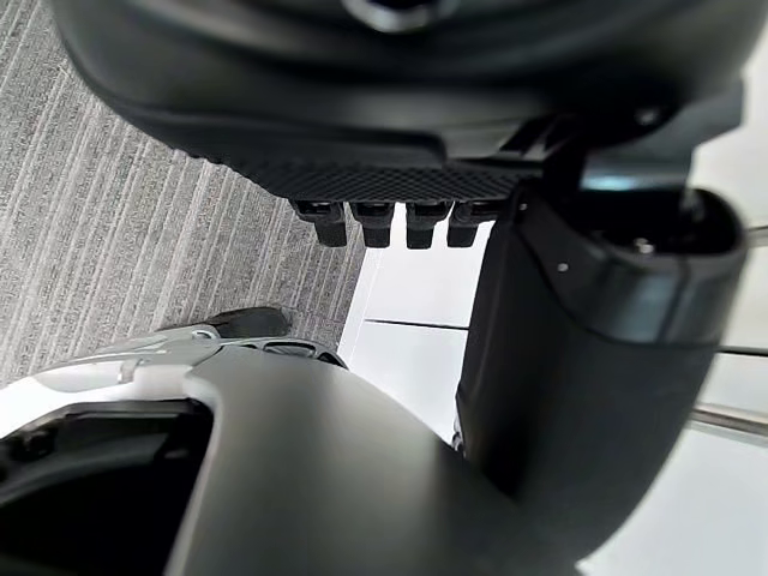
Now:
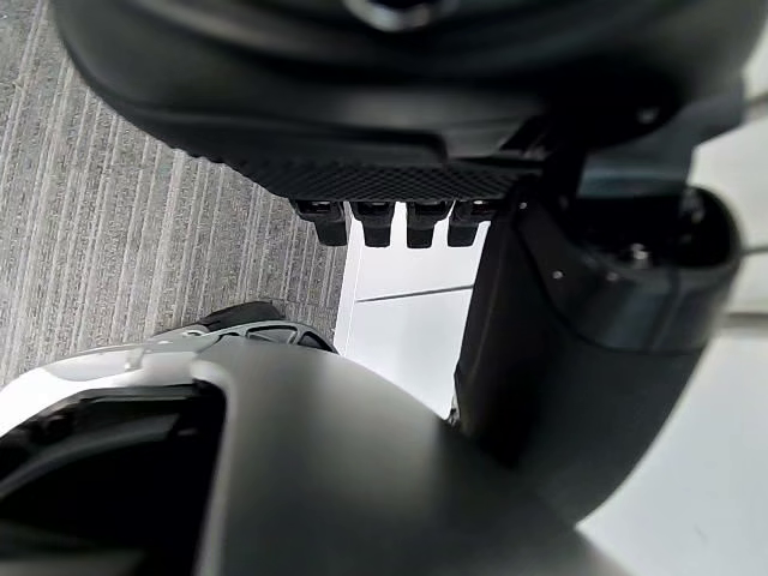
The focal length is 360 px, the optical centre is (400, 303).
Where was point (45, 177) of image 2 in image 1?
[75, 160]
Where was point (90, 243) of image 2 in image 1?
[111, 230]
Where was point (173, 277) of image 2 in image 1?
[187, 273]
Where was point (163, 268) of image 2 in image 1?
[180, 263]
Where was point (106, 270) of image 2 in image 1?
[122, 259]
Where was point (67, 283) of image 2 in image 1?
[82, 267]
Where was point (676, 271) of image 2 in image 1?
on the gripper
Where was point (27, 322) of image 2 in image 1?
[35, 300]
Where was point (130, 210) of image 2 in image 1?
[155, 203]
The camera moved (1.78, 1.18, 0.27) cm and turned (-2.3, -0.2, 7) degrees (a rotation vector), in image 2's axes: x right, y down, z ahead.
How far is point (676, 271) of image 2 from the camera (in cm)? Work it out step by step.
Match in image 1: it moves with the camera, so can't triangulate
Depth by eye: about 4.3 cm
